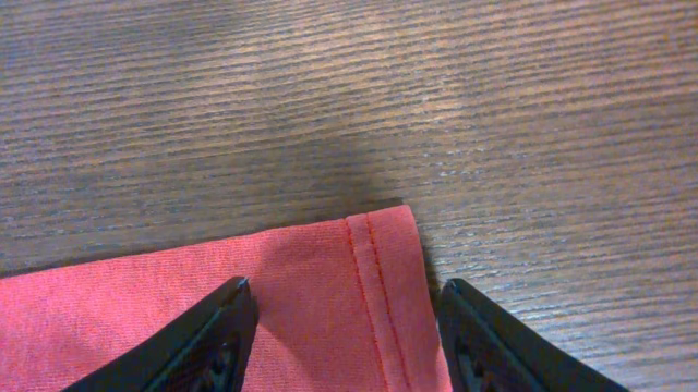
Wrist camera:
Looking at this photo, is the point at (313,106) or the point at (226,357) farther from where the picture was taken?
the point at (313,106)
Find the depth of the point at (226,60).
11.2 cm
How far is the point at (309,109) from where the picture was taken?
11.0 cm
